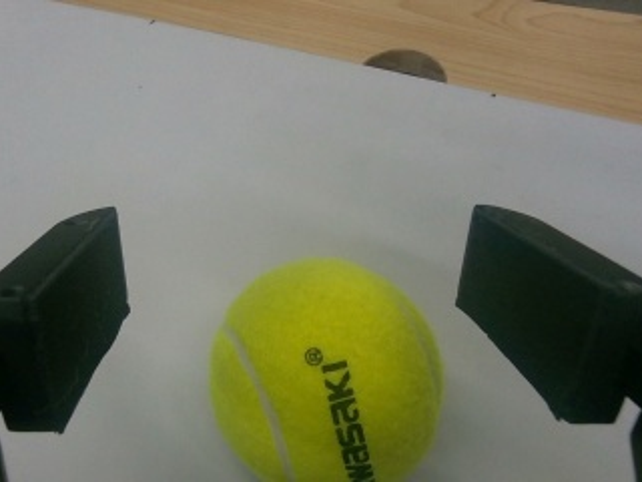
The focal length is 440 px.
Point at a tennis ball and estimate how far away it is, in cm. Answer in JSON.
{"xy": [326, 376], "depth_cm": 10.0}
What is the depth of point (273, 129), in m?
0.219
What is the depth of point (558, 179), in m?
0.183
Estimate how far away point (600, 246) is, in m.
0.168
